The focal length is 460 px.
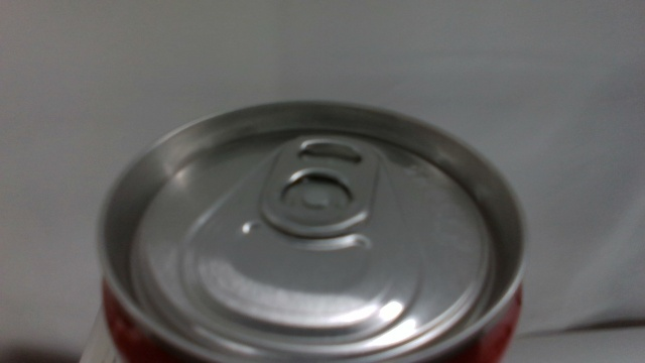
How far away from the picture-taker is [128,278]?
216 millimetres

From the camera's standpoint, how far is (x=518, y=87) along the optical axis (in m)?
0.248

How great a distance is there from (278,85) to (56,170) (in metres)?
0.144

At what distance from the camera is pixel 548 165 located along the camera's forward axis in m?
0.290

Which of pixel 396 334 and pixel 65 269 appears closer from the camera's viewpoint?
pixel 396 334

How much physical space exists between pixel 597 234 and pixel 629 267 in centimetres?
7.7

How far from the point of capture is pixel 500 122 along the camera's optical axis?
262mm

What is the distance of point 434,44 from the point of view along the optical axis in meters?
0.225

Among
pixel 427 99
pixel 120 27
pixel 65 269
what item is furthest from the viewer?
pixel 65 269

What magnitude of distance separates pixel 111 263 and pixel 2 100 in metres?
0.099

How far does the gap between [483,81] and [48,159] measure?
246 mm

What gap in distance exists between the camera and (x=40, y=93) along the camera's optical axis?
0.227 m

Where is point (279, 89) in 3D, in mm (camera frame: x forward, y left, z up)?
(243, 25, 50)

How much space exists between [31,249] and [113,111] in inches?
5.81

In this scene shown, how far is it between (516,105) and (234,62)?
15.5 centimetres

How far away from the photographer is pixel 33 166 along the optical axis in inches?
10.41

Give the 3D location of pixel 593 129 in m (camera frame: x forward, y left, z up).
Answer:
(0.273, -0.158, 0.032)

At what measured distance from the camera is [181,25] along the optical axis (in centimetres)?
21.1

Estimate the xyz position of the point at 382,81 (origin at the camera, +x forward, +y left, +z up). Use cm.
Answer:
(23.8, -2.9, 5.4)

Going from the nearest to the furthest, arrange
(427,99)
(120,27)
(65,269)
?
(120,27) < (427,99) < (65,269)

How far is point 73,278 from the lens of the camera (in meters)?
0.353

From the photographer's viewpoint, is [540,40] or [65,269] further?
[65,269]

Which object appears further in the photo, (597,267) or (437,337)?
(597,267)
